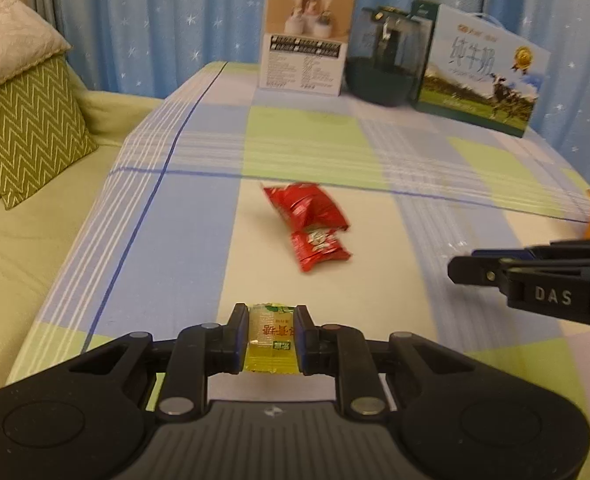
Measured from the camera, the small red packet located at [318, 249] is 230mm away.
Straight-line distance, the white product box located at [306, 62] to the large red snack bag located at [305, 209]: 344mm.
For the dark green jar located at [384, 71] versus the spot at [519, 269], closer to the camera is the spot at [519, 269].
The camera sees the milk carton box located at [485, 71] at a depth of 461mm.
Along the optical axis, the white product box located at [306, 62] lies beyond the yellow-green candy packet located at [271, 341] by 327mm.
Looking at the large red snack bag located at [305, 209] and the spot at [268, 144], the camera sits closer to the large red snack bag located at [305, 209].
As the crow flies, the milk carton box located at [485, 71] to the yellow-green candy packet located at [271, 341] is 593mm.
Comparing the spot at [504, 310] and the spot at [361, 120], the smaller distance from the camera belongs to the spot at [504, 310].
